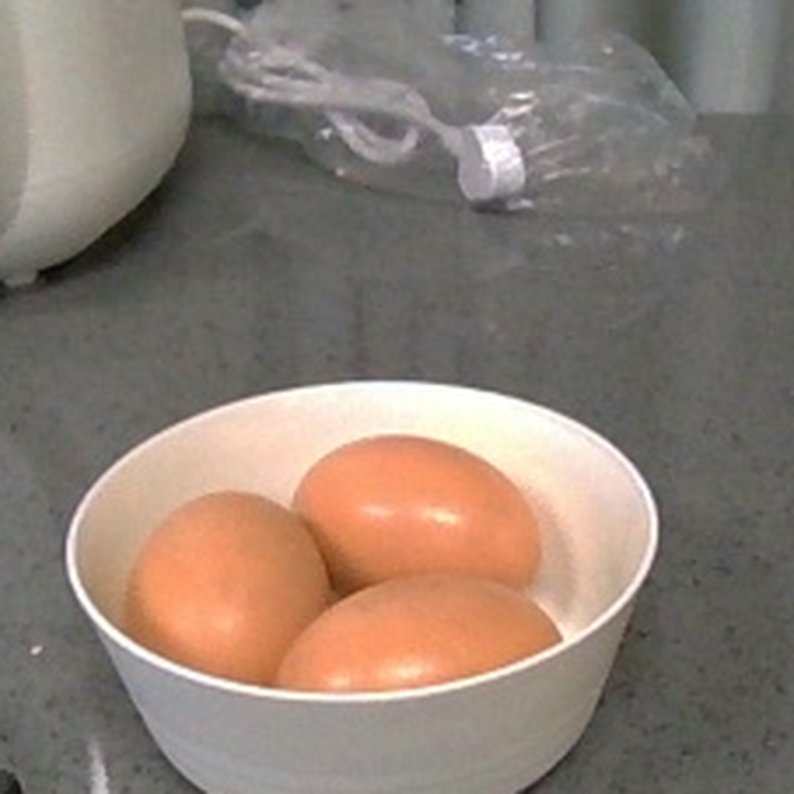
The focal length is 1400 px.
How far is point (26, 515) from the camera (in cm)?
37.7
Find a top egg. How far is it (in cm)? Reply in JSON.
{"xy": [397, 508], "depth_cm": 29.9}
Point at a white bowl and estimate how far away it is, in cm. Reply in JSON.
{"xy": [428, 757], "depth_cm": 24.9}
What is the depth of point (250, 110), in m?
0.667
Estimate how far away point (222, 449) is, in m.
0.317
